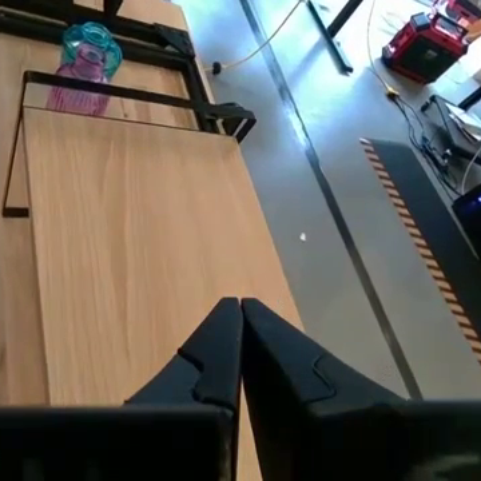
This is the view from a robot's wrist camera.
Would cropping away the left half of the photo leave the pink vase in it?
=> No
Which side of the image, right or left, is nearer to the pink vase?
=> Left
